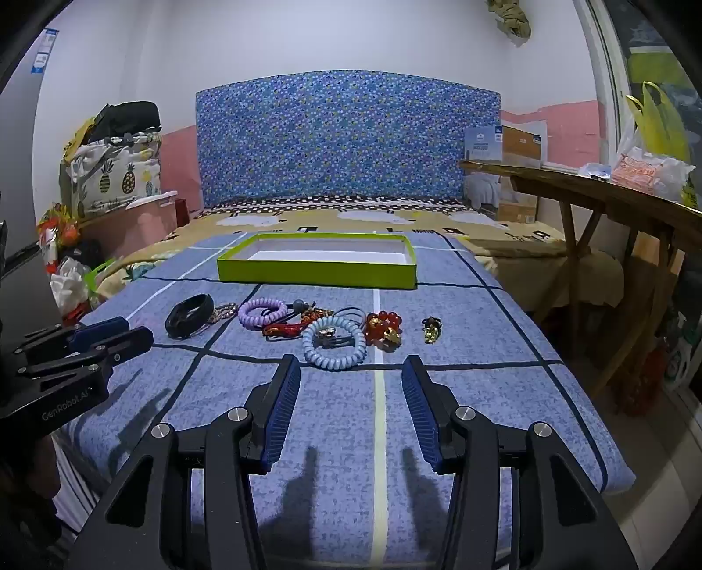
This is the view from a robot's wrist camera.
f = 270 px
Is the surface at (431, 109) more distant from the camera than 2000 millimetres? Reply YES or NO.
NO
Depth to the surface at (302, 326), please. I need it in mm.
Looks like 255 millimetres.
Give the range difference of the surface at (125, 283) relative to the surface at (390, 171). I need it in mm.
Depth difference is -832 millimetres.
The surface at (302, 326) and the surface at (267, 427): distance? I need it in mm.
That's roughly 183 millimetres.
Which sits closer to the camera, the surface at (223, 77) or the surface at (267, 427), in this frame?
Looks like the surface at (267, 427).
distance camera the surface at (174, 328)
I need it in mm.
About 231 millimetres.
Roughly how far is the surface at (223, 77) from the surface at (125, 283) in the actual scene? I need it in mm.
Best guess: 1430 millimetres.
